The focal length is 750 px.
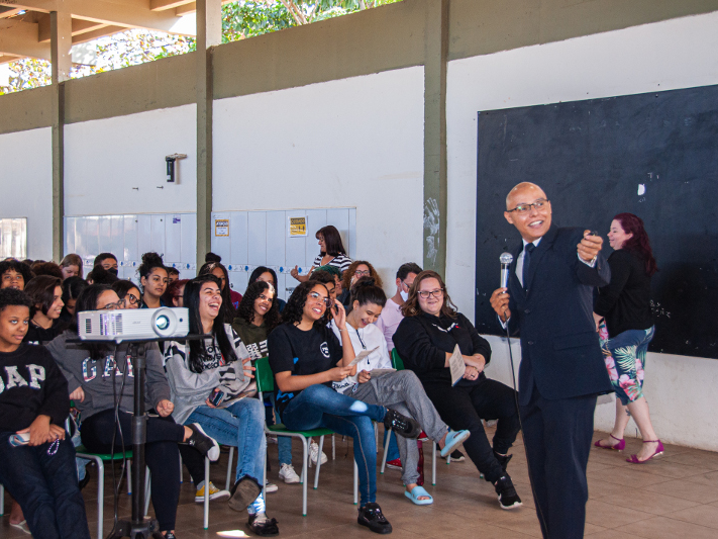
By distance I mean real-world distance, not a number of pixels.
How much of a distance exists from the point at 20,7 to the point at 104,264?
566cm

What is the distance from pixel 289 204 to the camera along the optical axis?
7.96m

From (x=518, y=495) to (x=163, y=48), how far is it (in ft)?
57.8

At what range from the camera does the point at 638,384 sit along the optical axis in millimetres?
5086

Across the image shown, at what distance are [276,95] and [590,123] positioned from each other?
3629mm

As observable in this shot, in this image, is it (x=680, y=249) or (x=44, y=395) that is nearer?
(x=44, y=395)

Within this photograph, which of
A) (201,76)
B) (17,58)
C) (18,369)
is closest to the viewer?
(18,369)

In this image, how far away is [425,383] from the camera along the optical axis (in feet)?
14.8

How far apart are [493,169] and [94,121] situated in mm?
6365

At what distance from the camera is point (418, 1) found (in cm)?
678

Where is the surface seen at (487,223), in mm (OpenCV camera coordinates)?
(1079, -382, 6308)

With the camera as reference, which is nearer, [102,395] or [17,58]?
[102,395]

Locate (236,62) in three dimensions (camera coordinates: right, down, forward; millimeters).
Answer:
(-1386, -2348, 8471)

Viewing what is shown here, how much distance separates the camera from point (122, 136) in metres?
9.85

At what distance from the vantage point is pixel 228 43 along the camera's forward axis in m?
8.58

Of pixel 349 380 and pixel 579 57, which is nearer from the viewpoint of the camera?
pixel 349 380

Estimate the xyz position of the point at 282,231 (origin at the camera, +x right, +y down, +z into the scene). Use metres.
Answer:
(-0.82, -0.41, 8.01)

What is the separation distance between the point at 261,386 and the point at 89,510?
1113 millimetres

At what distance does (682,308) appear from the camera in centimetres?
531

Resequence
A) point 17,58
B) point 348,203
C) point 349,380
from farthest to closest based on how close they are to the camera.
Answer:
point 17,58
point 348,203
point 349,380

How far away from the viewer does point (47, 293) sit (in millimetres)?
4423

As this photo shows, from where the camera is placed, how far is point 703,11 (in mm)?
5208

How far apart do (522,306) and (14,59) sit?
16386mm
